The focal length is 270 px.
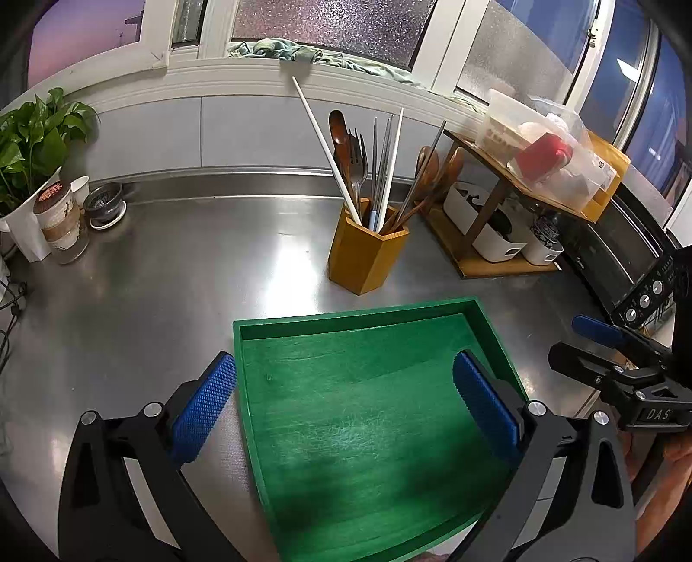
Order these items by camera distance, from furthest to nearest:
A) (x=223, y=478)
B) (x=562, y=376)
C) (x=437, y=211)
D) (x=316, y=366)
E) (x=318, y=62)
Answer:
(x=437, y=211) → (x=562, y=376) → (x=318, y=62) → (x=316, y=366) → (x=223, y=478)

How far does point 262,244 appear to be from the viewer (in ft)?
1.245

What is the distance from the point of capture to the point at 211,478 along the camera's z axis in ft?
0.554

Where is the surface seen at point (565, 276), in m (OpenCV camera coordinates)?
(0.660, -0.007, 0.603)

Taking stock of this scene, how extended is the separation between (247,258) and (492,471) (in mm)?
426

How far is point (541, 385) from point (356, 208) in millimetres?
404

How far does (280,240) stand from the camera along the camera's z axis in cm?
39.6

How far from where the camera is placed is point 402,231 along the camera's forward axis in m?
0.313

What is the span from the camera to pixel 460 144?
41.4 centimetres

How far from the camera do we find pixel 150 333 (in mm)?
243

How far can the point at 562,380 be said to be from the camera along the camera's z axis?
1.121ft

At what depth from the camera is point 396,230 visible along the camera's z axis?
0.331m

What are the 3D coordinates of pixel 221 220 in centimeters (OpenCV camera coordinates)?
(-20.3, -9.6, 39.3)

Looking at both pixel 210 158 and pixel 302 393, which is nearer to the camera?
pixel 302 393

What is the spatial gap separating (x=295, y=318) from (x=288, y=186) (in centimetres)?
29.8

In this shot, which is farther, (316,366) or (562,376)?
(562,376)

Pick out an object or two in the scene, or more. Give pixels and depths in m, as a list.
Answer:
- shallow green wooden tray (346, 318): 0.286 m
- brushed steel countertop (173, 268): 0.309 m

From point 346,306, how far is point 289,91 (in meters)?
0.347
